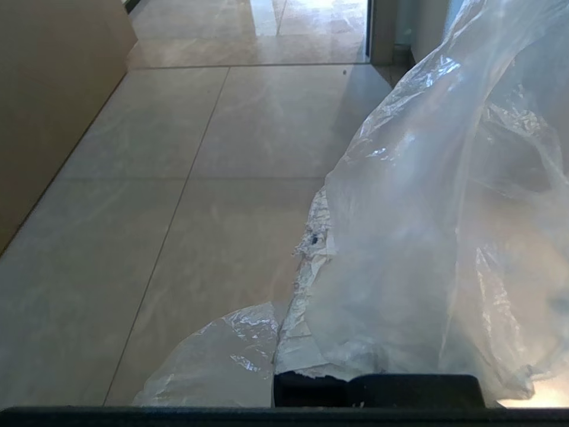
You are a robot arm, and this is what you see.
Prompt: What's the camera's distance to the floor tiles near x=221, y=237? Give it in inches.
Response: 38.4in

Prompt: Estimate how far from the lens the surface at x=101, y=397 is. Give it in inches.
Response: 29.6in

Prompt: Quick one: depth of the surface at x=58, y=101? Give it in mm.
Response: 1208mm

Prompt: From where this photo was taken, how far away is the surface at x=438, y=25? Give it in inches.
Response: 38.6in

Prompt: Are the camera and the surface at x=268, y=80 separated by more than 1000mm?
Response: Yep

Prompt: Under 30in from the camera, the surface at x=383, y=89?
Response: Nope

